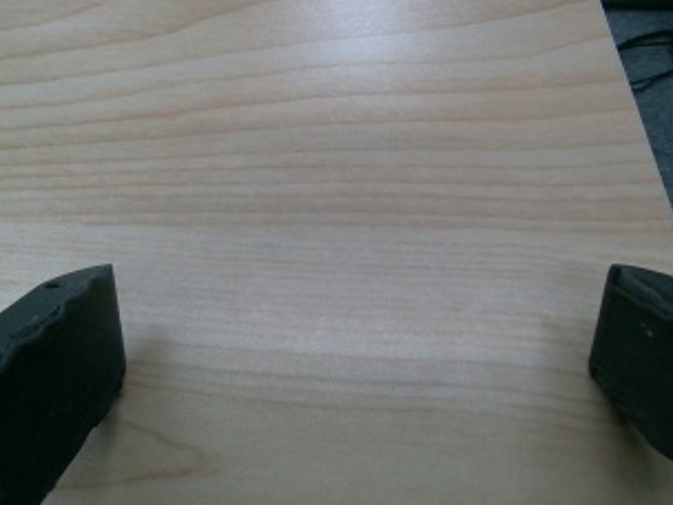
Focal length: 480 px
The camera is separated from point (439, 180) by 12.1cm.
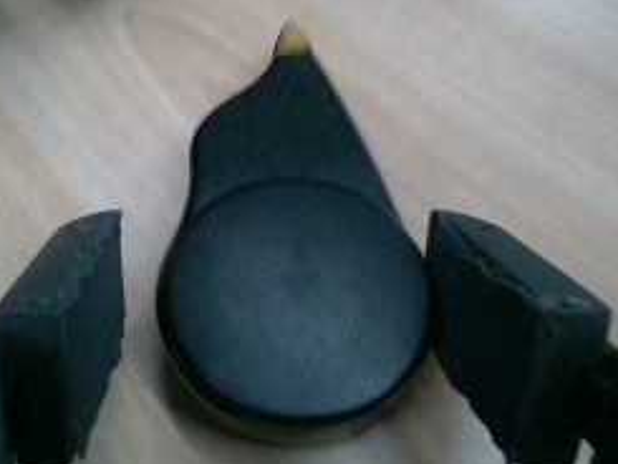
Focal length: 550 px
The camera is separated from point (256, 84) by 11.6cm.
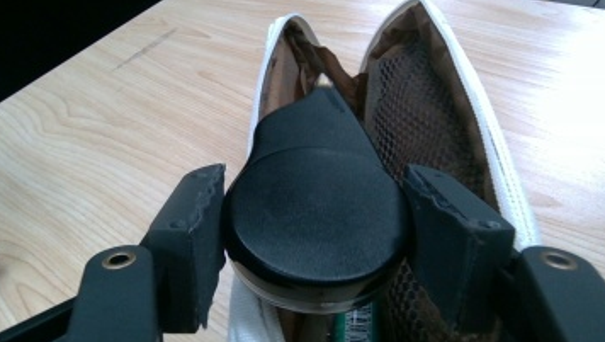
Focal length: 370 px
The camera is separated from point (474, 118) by 12.9cm.
